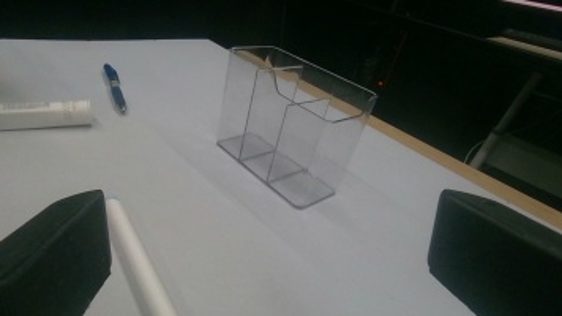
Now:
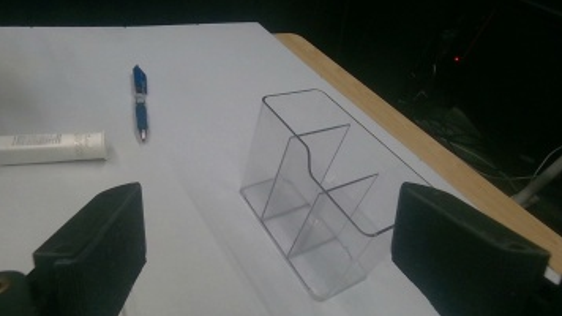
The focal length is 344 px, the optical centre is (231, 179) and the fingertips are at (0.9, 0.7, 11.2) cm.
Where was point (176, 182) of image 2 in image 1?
[158, 140]
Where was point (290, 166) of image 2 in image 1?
[258, 96]
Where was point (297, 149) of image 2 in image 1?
[264, 78]
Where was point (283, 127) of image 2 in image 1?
[251, 64]
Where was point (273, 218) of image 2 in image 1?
[249, 159]
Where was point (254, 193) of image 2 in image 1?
[229, 144]
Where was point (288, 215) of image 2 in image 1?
[261, 157]
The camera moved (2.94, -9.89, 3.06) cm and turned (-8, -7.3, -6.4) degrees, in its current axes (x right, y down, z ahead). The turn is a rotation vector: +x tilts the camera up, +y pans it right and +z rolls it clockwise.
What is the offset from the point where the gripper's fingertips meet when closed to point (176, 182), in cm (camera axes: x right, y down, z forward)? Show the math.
Same point in image 1: (158, 140)
Lens distortion: small
Corrected for the turn = (158, 140) rotated by (8, 7.3, 6.4) degrees = (209, 86)
Shift in y = 86 - 182 = -96 px
Pixels from centre = 86 - 179 = -93 px
Depth = (focal length × move down - pixels from centre × move ahead) / shift = (344 × (-9.89) - (-93) × 3.06) / (-96) = (-3402.16 - (-284.58)) / (-96) = -3117.58 / (-96) = 32.5 cm
Right of the camera = (x - centre x) × depth / focal length = (176 - 231) × 32.5 / 344 = -5.2 cm
Down from the camera = (y - centre y) × depth / focal length = (182 - 179) × 32.5 / 344 = 0.3 cm
From the fingertips = (right, down, depth) - fingertips = (-5.2, 0.3, 32.5) - (0.9, 0.7, 11.2) = (-6.1, -0.4, 21.3) cm
Is that point where the fingertips would close? no
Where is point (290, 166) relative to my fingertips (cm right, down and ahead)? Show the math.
Same point in image 1: (258, 96)
Lens distortion: small
Corrected for the turn = (258, 96) rotated by (8, 7.3, 6.4) degrees = (318, 47)
Shift in y = 47 - 166 = -119 px
Pixels from centre = 47 - 179 = -132 px
Depth = (focal length × move down - pixels from centre × move ahead) / shift = (344 × (-9.89) - (-132) × 3.06) / (-119) = (-3402.16 - (-403.92)) / (-119) = -2998.24 / (-119) = 25.2 cm
Right of the camera = (x - centre x) × depth / focal length = (290 - 231) × 25.2 / 344 = 4.3 cm
Down from the camera = (y - centre y) × depth / focal length = (166 - 179) × 25.2 / 344 = -1.0 cm
From the fingertips = (right, down, depth) - fingertips = (4.3, -1.0, 25.2) - (0.9, 0.7, 11.2) = (3.4, -1.7, 14.0) cm
Is that point where the fingertips would close? no
